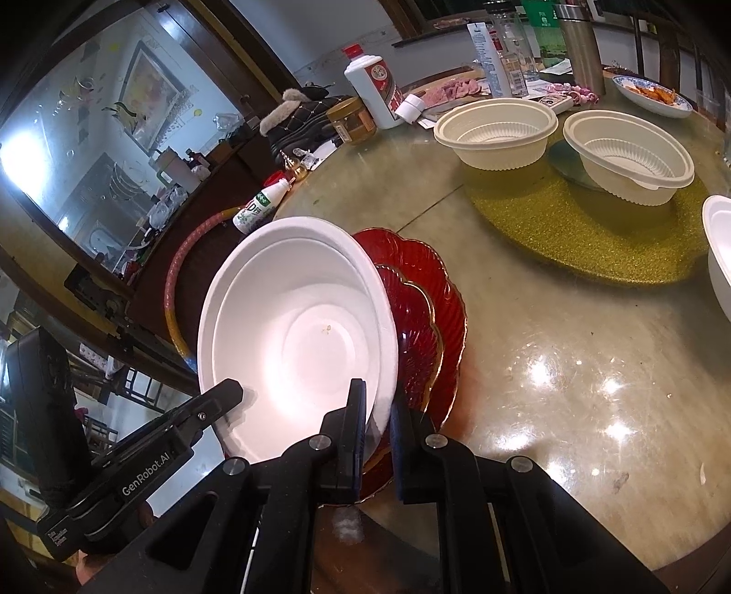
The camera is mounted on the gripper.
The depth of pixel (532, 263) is 22 centimetres.
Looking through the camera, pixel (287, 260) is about 17 centimetres away.
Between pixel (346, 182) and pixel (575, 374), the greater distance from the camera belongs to pixel (346, 182).
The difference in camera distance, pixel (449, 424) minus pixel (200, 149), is -85 centimetres.
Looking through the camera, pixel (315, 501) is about 6 centimetres away.
